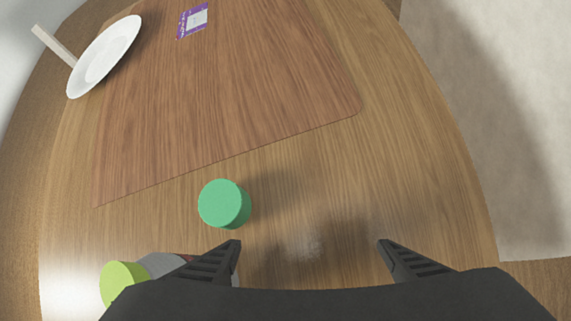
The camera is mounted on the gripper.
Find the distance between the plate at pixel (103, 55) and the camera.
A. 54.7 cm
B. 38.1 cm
B.
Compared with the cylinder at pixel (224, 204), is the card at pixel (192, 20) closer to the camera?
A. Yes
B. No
B.
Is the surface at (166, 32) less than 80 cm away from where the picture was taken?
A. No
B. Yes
B.
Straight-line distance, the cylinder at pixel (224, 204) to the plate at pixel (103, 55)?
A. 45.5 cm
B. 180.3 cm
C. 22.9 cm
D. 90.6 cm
A.
